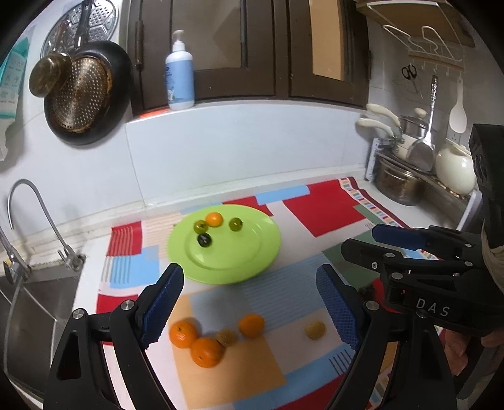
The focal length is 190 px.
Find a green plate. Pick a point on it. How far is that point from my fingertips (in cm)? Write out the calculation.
Where the fingertips would meet: pixel (249, 264), depth: about 13.1 cm
Green plate: pixel (235, 256), depth: about 34.6 cm
Forward = object depth - fingertip depth = 34.6 - 13.1 = 21.5 cm
Right of the fingertips: about -2.6 cm
Down from the fingertips: about 4.3 cm
Distance = sqrt(forward^2 + right^2 + down^2) = sqrt(21.5^2 + (-2.6)^2 + 4.3^2) = 22.1 cm
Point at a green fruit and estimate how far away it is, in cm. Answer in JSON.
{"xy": [200, 226], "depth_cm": 38.3}
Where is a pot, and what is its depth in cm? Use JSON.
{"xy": [396, 183], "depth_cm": 47.2}
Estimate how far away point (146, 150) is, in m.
0.355
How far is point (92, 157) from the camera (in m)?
0.307
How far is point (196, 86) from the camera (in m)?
0.372
